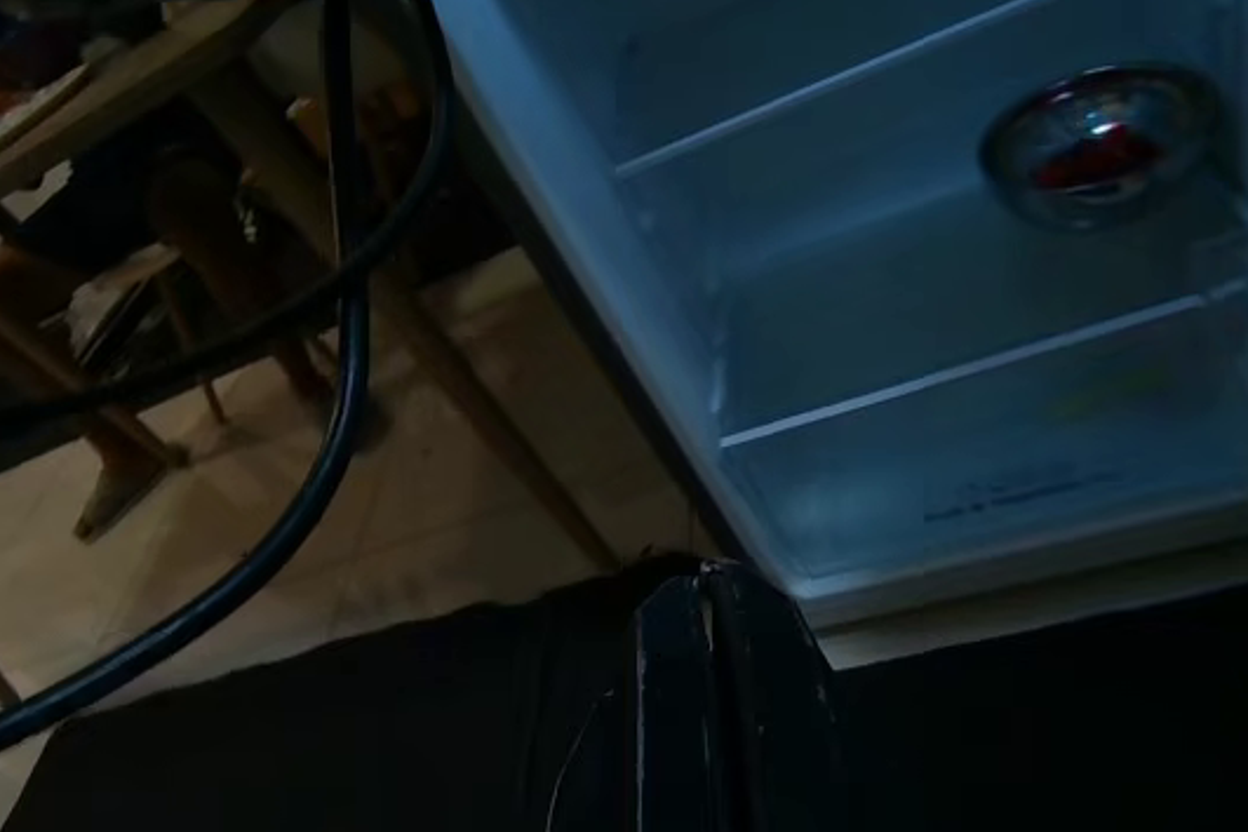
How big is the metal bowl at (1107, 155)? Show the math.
Actual size: about 11.9 cm
Edge pixels: (1080, 73), (1128, 218)
Apparent size = sqrt((1128 - 1080)^2 + (218 - 73)^2) = 153 px
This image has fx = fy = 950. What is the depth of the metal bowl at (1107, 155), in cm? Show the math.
Distance = focal length * actual size / apparent size = 950 * 11.9 / 153 = 73.9 cm
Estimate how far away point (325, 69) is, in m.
0.22
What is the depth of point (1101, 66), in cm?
71.3
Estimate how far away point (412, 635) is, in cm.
115.8
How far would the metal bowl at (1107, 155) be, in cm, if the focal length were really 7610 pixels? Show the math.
Distance = focal length * actual size / apparent size = 7610 * 11.9 / 153 = 591.9 cm
